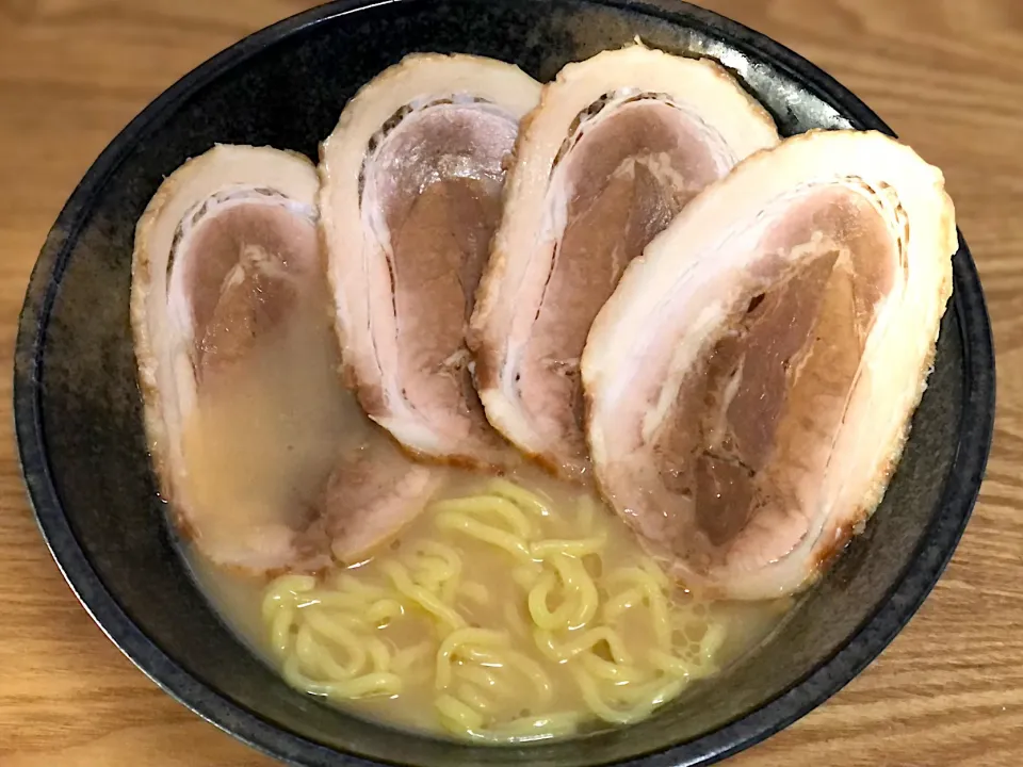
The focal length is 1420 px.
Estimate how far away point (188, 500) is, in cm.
29.1
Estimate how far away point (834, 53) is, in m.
0.366
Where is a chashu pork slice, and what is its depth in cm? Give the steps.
Position in the image: (770, 358)
Edge pixels: (675, 572), (879, 134)
Apparent span = √((879 - 675)² + (572 - 134)²) = 483 px
Actual span ≈ 9.7 cm
Distance = focal length × actual span / apparent span = 1420 × 9.7 / 483 = 28.5 cm
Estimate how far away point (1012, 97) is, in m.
0.358
